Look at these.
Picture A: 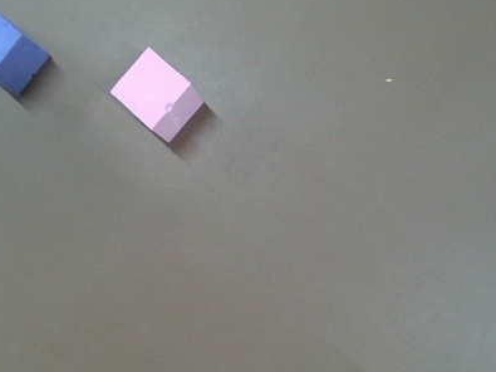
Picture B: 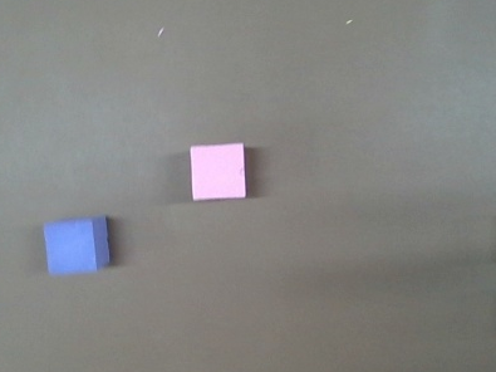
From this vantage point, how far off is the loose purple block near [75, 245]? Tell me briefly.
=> Somewhere near 0.565 metres.
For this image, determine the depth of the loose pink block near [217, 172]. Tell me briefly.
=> Approximately 0.547 metres.
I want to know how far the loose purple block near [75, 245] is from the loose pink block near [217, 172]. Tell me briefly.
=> The distance is about 0.186 metres.
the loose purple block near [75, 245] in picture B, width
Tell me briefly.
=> Somewhere near 0.075 metres.
